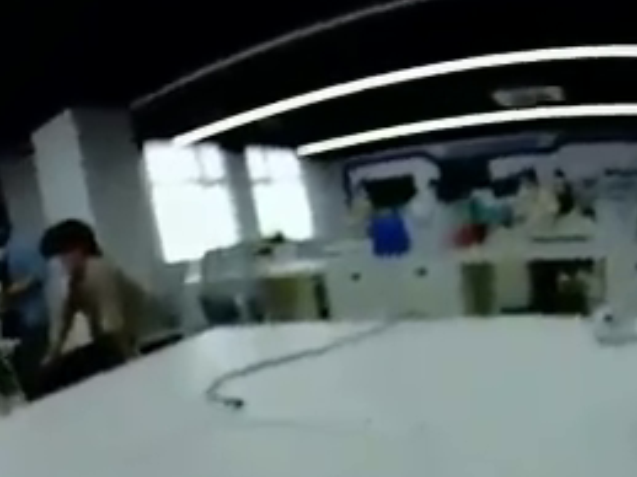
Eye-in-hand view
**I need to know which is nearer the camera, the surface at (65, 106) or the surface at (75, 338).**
The surface at (75, 338).

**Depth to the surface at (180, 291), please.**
Roughly 3.29 m.

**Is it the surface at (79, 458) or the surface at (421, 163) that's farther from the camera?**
The surface at (421, 163).

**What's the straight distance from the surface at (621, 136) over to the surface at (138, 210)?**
Roughly 4.64 m.

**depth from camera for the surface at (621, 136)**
Roughly 4.61 m.

